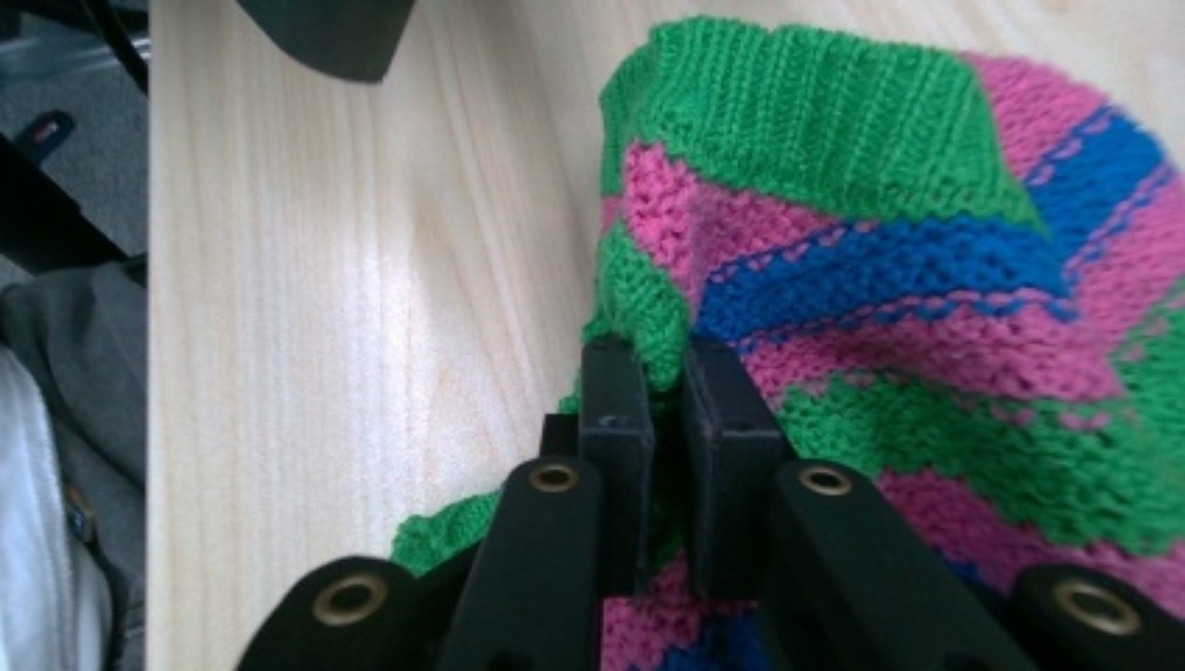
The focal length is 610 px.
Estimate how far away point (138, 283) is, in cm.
26.9
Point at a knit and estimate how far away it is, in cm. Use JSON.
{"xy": [895, 208], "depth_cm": 8.4}
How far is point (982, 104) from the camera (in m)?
0.085
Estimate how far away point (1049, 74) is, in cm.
9.1
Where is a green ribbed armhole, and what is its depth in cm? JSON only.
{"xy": [733, 90], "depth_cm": 9.1}
